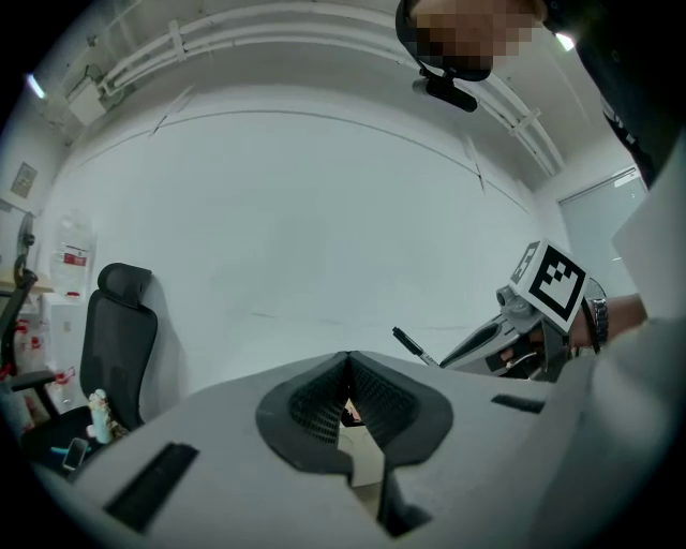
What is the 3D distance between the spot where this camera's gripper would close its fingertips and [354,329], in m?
0.522

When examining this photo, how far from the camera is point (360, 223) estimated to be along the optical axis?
2.229 feet

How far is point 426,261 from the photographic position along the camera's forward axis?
710 millimetres

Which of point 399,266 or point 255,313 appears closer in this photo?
point 255,313

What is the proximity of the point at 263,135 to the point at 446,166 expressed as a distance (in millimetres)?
1152

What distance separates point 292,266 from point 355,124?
944mm

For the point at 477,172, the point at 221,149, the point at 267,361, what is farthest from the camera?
the point at 477,172

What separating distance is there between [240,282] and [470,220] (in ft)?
4.108

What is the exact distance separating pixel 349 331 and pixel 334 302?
127 mm

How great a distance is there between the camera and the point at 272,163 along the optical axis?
65.2 cm

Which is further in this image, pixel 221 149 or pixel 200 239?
pixel 221 149

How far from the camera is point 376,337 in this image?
61.3cm

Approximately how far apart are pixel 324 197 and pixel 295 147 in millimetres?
354

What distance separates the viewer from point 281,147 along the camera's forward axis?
674 mm

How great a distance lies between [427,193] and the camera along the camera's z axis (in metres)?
0.785

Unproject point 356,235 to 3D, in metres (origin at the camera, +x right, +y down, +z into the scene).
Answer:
(0.049, -0.157, 0.667)

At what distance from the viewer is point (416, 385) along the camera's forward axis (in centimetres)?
6.0

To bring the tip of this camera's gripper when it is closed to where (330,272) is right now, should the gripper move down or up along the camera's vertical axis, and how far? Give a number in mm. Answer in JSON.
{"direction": "up", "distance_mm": 52}

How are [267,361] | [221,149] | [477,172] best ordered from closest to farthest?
[267,361]
[221,149]
[477,172]

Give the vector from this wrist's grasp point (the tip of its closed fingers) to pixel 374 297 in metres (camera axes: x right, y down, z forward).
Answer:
(0.112, 0.048, 0.529)

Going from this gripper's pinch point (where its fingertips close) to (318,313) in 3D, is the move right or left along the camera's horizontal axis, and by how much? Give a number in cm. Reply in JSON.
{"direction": "left", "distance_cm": 10.6}

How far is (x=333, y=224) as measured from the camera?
0.657 metres

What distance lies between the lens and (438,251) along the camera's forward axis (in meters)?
0.734

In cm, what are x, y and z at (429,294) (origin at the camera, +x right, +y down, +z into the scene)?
(38.6, 10.0, 68.6)

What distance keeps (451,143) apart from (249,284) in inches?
69.14

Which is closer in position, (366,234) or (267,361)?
(267,361)

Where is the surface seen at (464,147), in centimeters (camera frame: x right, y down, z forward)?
(108.2, -113.3, 103.5)
